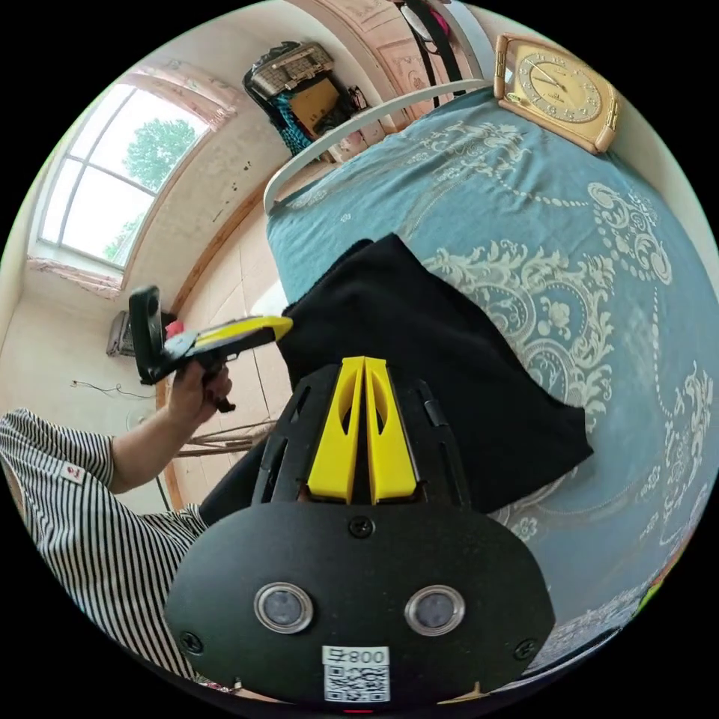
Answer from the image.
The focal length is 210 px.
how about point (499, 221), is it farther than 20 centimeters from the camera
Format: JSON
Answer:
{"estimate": true}
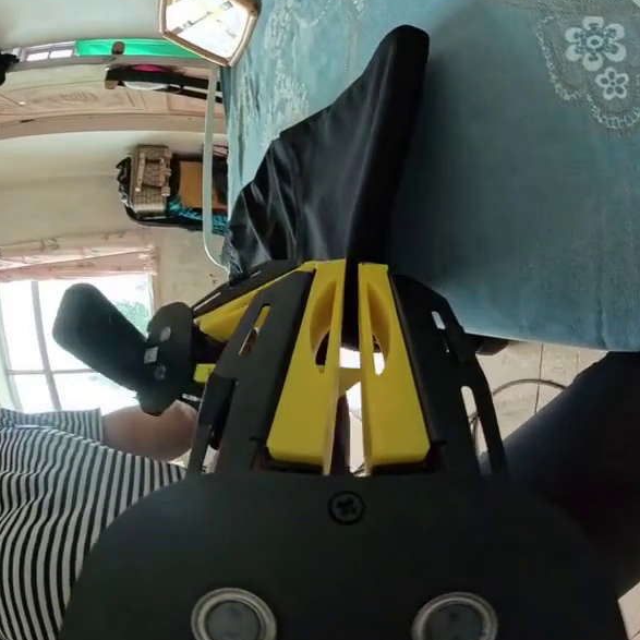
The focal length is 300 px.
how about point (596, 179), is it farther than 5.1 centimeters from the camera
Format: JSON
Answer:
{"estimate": true}
